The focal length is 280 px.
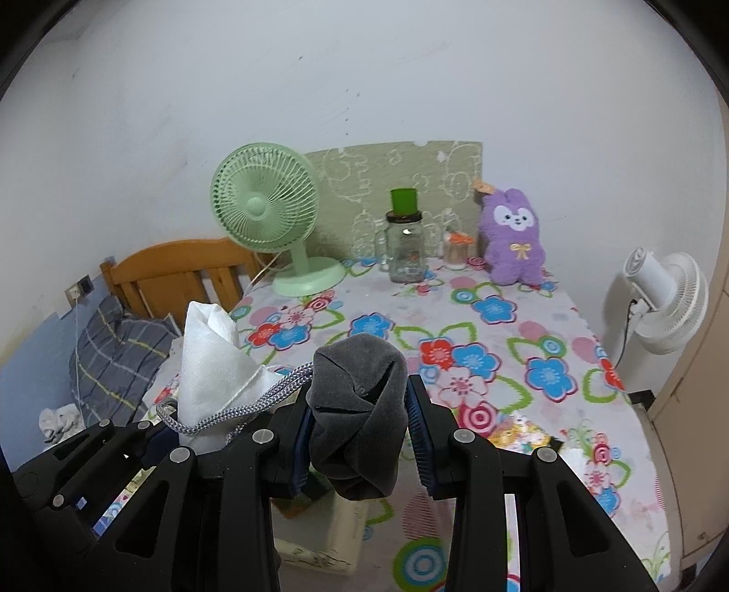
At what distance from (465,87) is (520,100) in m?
0.131

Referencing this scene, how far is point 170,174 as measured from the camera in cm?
64.8

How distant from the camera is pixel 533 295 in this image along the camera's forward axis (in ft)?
1.560

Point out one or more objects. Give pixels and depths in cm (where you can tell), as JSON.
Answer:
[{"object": "white fan", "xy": [665, 301]}, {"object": "jar", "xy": [406, 246], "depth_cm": 52.6}, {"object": "grey cloth", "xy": [358, 415], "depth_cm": 8.2}, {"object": "purple plush", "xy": [515, 237], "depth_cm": 49.1}, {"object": "green fan", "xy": [264, 205], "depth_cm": 43.8}, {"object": "braided cord", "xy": [237, 410]}]

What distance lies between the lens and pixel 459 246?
560mm

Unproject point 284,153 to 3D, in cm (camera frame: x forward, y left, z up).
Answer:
(40.0, 13.0, 26.4)

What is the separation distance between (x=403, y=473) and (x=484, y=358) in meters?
0.200

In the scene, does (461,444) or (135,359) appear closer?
(461,444)

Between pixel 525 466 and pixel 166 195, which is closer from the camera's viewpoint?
pixel 525 466

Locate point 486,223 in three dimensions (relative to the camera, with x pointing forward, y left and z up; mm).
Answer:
(531, -262, 186)

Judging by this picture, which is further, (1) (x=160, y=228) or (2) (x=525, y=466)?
(1) (x=160, y=228)

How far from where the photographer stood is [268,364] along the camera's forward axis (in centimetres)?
41.4

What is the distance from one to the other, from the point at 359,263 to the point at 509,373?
456 mm

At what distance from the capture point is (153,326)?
2.742ft

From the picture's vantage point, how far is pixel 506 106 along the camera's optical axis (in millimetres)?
437

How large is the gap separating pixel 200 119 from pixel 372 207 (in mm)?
563

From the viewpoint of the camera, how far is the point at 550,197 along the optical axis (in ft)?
1.726

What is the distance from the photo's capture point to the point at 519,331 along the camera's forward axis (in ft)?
1.305
